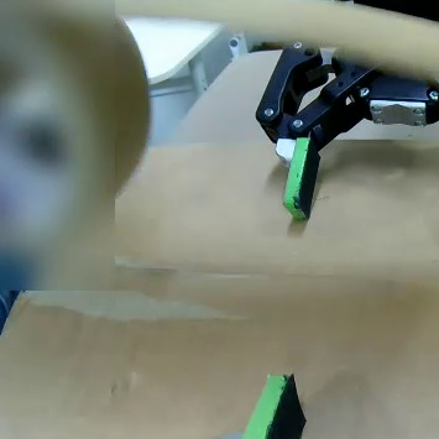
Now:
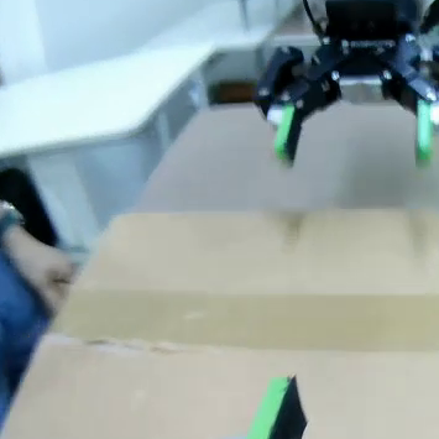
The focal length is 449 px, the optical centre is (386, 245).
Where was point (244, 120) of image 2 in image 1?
hidden
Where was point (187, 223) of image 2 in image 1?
[212, 155]
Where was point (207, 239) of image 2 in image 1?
[236, 172]
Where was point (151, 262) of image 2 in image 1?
[164, 201]
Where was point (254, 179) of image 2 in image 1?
hidden
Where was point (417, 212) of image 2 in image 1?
out of view
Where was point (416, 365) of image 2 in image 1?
out of view
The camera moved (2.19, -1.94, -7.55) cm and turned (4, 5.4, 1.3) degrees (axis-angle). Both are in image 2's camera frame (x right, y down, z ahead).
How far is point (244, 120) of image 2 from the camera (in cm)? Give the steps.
In image 1: hidden, so can't triangulate
Depth ≈ 72.3 cm
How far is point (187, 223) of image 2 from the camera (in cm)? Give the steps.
In image 1: (212, 155)
Lens distortion: too large to triangulate
Depth ≈ 34.7 cm
